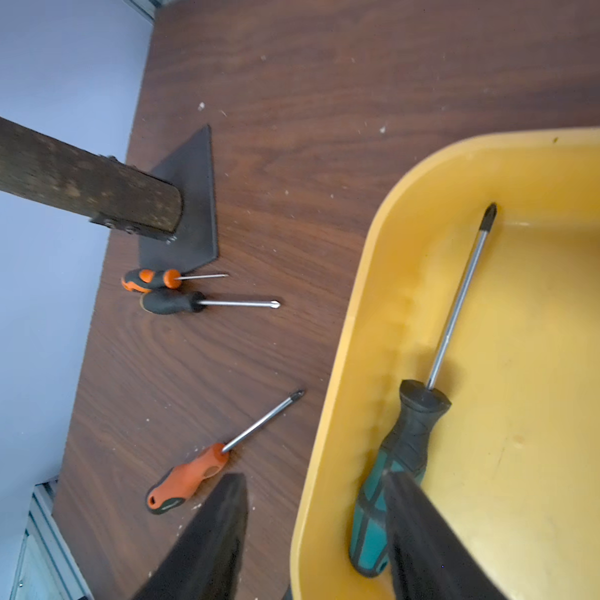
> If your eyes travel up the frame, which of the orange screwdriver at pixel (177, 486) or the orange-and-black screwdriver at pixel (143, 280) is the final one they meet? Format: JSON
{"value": "the orange-and-black screwdriver"}
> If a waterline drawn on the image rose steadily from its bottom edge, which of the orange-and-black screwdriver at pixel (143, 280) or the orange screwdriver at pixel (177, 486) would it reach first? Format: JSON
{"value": "the orange screwdriver"}
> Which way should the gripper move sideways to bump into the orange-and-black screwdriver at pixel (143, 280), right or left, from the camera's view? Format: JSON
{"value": "left"}
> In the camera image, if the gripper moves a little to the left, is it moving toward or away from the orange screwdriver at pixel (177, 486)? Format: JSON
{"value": "toward"}
